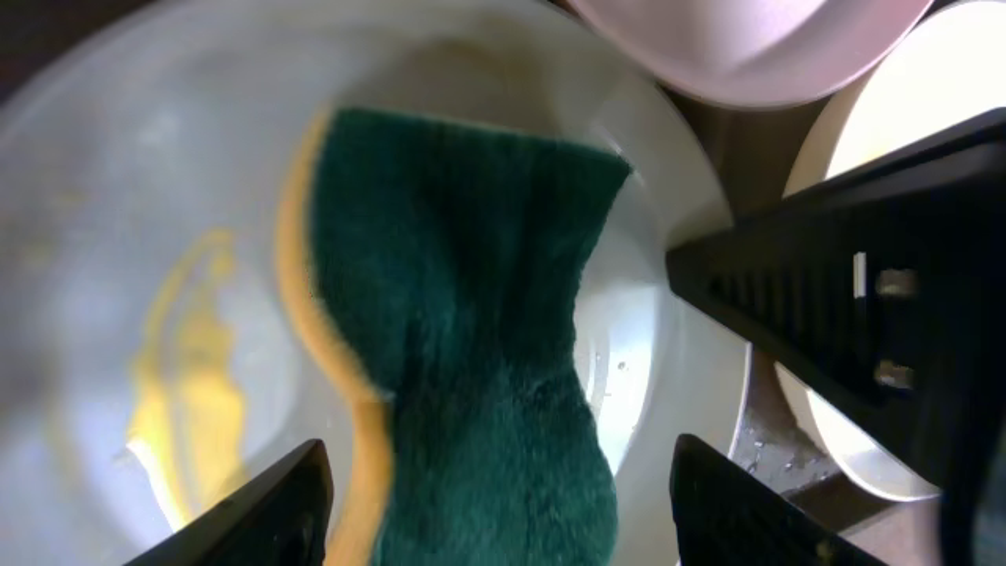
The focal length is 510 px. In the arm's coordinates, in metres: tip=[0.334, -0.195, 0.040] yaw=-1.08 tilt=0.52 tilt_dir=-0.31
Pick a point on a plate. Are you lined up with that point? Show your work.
Plate: pixel (165, 385)
Spot straight below the gripper: (481, 444)
Gap right in the picture ≈ -0.062 m
Gap up in the picture ≈ 0.009 m
Picture right, in the arm's axes = (cos(yaw), sin(yaw)) = (cos(-1.08), sin(-1.08)) = (0.471, -0.882)
Picture up, in the arm's axes = (-sin(yaw), cos(yaw)) = (0.882, 0.471)
Move = gap right · picture right + gap up · picture up = -0.062 · (0.471, -0.882) + 0.009 · (0.882, 0.471) = (-0.021, 0.059) m
New position = tip + move = (0.334, -0.195) + (-0.021, 0.059) = (0.313, -0.136) m
Length of the move = √((-0.021)² + 0.059²) = 0.063 m
Lined up (within 0.02 m)? 0.063 ≥ 0.02, so no
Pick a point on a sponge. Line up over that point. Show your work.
Sponge: pixel (442, 213)
Spot straight below the gripper: (481, 444)
Gap right in the picture ≈ -0.009 m
Gap up in the picture ≈ 0.047 m
Picture right, in the arm's axes = (cos(yaw), sin(yaw)) = (cos(-1.08), sin(-1.08)) = (0.471, -0.882)
Picture up, in the arm's axes = (-sin(yaw), cos(yaw)) = (0.882, 0.471)
Move = gap right · picture right + gap up · picture up = -0.009 · (0.471, -0.882) + 0.047 · (0.882, 0.471) = (0.037, 0.030) m
New position = tip + move = (0.334, -0.195) + (0.037, 0.030) = (0.371, -0.165) m
Length of the move = √(0.037² + 0.030²) = 0.048 m
Lined up before moving (within 0.02 m)? 0.048 ≥ 0.02, so no
